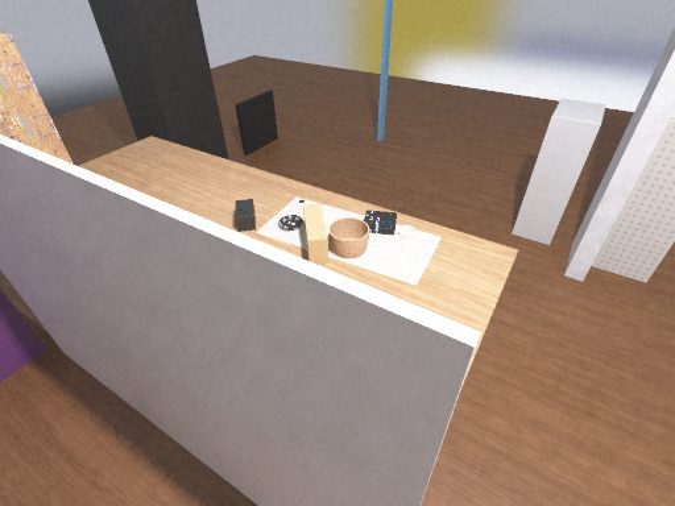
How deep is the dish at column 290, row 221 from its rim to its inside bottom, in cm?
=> 1.2 cm
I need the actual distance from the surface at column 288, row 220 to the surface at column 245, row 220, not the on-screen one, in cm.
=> 13.7 cm
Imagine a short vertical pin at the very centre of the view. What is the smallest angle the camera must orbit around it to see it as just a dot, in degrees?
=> 51°
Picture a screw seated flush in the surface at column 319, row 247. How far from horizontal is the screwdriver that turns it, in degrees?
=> 1°
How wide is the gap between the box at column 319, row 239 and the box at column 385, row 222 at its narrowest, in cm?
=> 12.5 cm
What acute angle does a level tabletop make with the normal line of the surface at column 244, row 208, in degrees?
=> 90°
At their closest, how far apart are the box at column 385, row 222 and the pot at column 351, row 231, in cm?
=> 3.1 cm
